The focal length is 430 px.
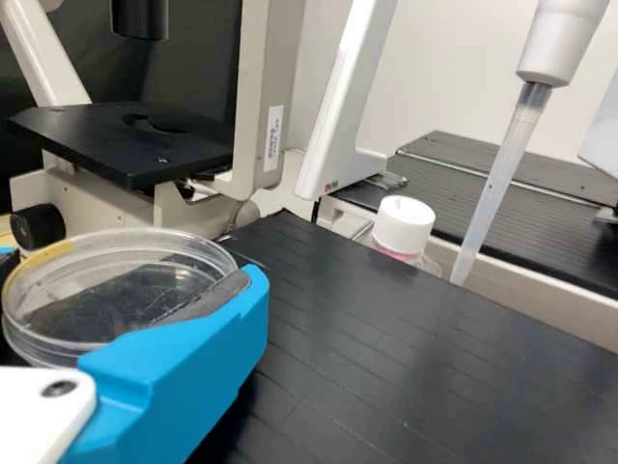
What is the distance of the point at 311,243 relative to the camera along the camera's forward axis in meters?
0.288

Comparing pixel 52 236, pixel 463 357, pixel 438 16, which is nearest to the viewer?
pixel 463 357

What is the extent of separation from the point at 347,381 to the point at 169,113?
39.2 centimetres

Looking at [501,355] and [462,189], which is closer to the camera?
[501,355]

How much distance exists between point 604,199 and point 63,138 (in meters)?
0.571

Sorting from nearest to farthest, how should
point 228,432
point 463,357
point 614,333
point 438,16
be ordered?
point 228,432
point 463,357
point 614,333
point 438,16

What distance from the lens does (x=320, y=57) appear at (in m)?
1.136

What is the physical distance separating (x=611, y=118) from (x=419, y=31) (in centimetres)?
64.8

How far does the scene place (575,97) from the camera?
88.0cm

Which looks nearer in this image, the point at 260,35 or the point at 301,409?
the point at 301,409

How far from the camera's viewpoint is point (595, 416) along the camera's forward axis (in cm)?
17.8

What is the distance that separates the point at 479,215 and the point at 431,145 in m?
0.400

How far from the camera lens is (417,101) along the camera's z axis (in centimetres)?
104.7

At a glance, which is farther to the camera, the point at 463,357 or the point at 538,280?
the point at 538,280

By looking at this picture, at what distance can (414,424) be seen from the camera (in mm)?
161

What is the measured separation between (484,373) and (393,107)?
97.0cm

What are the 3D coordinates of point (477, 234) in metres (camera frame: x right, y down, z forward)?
(0.116, 0.002, 0.299)

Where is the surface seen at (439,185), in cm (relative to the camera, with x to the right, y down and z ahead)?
(14.4, -5.1, 48.0)

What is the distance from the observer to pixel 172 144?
38.2 centimetres

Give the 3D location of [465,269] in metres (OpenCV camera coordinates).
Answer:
(0.110, 0.027, 0.306)

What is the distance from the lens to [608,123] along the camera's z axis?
45.2 cm

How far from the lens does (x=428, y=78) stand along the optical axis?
1.019 metres

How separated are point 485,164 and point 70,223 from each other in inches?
20.29
